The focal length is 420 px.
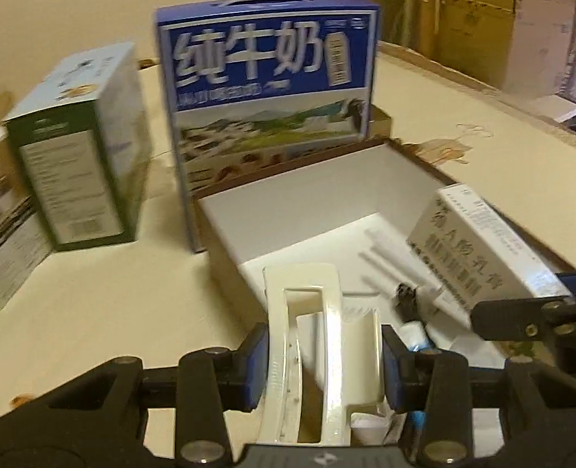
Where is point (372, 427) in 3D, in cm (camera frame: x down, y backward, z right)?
(15.1, -29.2, 6.3)

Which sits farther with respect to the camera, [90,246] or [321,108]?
[90,246]

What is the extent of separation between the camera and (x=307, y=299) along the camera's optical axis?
0.15 metres

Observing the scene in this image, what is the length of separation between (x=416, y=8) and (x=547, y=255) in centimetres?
109.9

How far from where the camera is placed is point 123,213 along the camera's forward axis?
50.1 cm

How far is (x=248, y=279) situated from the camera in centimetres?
30.8

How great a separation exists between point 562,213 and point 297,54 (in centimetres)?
47.9

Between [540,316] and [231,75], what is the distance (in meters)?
0.34

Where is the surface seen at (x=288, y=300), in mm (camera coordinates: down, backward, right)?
(25, -156, 0)

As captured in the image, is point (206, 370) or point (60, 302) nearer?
point (206, 370)

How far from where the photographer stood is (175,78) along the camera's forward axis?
0.37 metres

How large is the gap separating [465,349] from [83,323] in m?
0.41

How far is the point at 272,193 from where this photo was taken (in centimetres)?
45.1

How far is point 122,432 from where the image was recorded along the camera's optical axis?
64mm

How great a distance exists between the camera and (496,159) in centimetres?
67.6

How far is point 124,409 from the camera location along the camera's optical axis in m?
0.08

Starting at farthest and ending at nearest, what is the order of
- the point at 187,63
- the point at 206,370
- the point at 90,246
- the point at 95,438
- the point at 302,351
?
1. the point at 90,246
2. the point at 187,63
3. the point at 302,351
4. the point at 206,370
5. the point at 95,438
